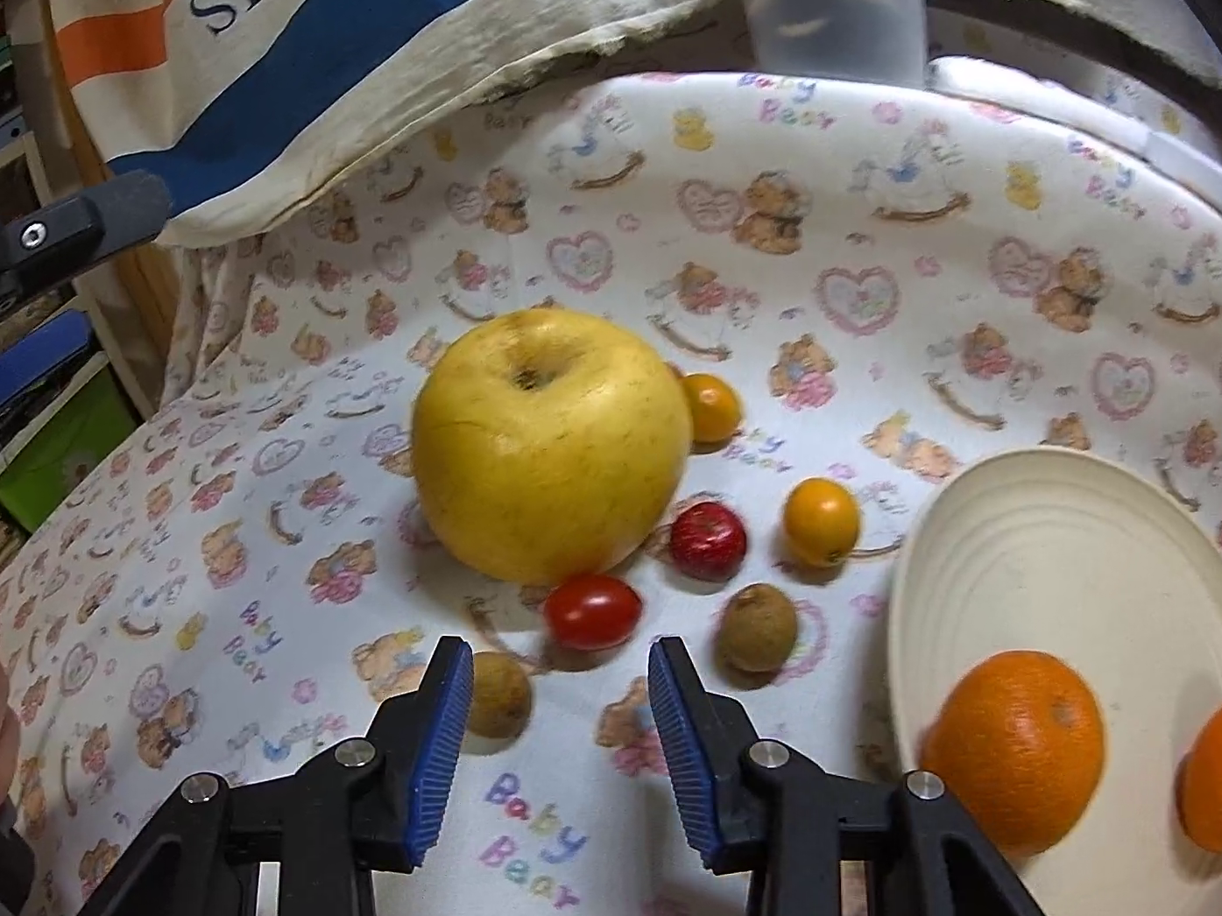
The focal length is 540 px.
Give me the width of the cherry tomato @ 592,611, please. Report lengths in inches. That'd be about 1.1 inches.
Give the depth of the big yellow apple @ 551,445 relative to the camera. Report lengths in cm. Approximately 13.3 centimetres.
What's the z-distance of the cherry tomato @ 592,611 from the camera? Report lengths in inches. It's 5.8 inches away.
